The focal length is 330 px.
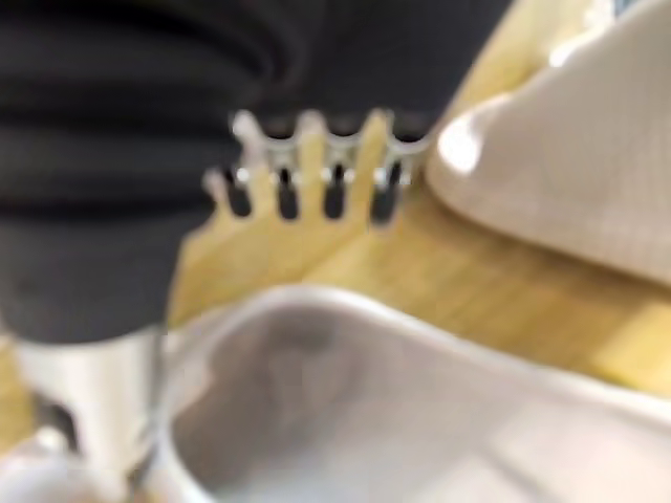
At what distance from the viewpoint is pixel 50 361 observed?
0.229 ft

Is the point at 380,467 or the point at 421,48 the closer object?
the point at 421,48

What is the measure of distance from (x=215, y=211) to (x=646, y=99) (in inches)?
7.53

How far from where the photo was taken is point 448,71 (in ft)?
0.247

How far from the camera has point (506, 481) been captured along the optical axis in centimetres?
12.9

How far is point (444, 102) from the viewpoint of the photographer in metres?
0.084

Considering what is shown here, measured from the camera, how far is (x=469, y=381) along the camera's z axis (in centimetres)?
15.1

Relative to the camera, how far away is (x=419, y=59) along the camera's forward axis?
0.070 m

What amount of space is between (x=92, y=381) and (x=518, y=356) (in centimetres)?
17.2

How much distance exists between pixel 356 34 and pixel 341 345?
121 millimetres

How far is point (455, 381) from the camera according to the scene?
0.152m

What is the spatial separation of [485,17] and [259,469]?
16.4 centimetres

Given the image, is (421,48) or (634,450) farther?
(634,450)

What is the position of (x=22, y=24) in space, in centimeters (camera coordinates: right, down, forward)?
(-3.7, -3.0, 4.0)

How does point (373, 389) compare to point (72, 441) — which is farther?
point (373, 389)

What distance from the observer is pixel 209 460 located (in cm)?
13.6

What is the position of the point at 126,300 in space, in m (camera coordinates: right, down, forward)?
(-0.040, 0.007, 0.067)
